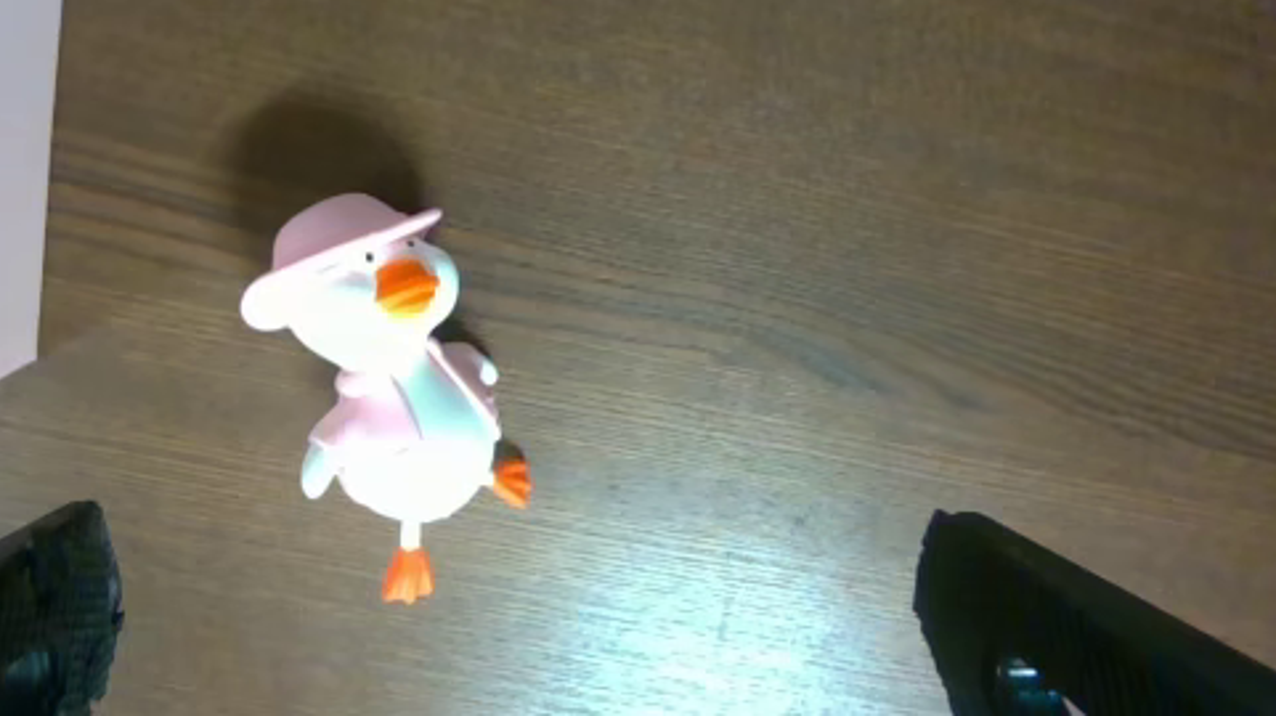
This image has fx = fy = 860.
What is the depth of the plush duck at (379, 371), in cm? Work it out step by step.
Real size: about 10.3 cm
Opposite edges: (322, 203), (430, 519)
Apparent size = sqrt((430 - 322)^2 + (519 - 203)^2) = 334 px
Depth = focal length * real size / apparent size = 860 * 10.3 / 334 = 26.5 cm
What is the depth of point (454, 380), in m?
0.267
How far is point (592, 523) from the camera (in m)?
0.317
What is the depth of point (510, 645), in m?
0.321
